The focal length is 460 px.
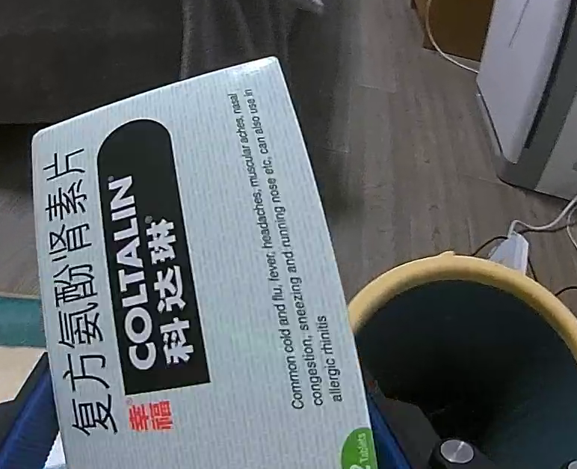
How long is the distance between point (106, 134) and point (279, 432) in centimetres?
8.1

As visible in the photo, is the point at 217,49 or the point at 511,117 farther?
the point at 511,117

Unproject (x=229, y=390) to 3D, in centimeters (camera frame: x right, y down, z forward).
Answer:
(-1.1, 3.0, 8.5)

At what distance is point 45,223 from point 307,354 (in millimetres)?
71

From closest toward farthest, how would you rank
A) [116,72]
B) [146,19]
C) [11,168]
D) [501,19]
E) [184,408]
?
[184,408], [146,19], [116,72], [11,168], [501,19]

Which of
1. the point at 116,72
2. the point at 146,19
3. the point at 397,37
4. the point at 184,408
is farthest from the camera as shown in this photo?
the point at 397,37

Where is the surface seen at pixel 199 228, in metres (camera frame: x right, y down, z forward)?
(-0.019, -0.001, 0.096)

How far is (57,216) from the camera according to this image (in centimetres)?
10.2

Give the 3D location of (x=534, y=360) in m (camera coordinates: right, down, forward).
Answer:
(0.239, 0.114, 0.382)

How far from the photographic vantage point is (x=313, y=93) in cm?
108.2

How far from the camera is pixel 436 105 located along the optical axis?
1105 millimetres

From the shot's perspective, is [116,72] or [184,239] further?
[116,72]

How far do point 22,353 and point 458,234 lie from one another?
27.95 inches

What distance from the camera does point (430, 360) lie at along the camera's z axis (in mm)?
452

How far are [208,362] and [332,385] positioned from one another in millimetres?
25

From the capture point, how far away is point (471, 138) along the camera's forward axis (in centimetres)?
101.7

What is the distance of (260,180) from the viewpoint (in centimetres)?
9.7

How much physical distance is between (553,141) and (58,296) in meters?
0.96

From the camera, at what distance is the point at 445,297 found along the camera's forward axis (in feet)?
1.28

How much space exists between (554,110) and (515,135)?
107mm

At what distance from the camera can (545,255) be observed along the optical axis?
77.8 centimetres

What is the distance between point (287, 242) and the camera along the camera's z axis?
0.304ft

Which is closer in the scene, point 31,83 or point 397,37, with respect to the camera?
point 31,83
